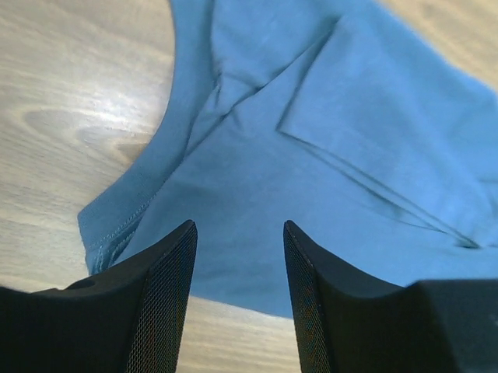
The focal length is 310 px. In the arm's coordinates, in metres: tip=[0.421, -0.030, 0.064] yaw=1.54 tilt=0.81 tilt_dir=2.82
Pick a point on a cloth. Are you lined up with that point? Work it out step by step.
Cloth: at (315, 116)
Where the gripper would land if it went straight down: (219, 206)
Offset right in the image ≈ 0.061 m
Offset up in the image ≈ 0.058 m
Image right, in the arm's axes = (cos(yaw), sin(yaw)) = (cos(1.54), sin(1.54)) = (0.031, 1.000)
Image up, in the arm's axes = (-sin(yaw), cos(yaw)) = (-1.000, 0.031)
Move = offset right × image right + offset up × image up = 0.061 × (0.031, 1.000) + 0.058 × (-1.000, 0.031) = (-0.056, 0.063) m
New position = tip + move = (0.421, -0.030) + (-0.056, 0.063) = (0.365, 0.033) m
Distance to move = √((-0.056)² + 0.063²) = 0.084 m
Lined up (within 0.02 m)? 0.084 ≥ 0.02, so no
